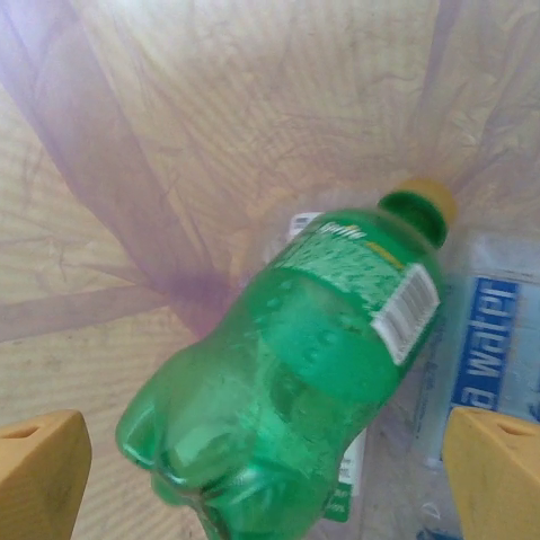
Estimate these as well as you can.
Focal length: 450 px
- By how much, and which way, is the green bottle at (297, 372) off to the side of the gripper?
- 0.7 cm to the right
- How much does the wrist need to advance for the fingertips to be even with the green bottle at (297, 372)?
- about 1.6 cm
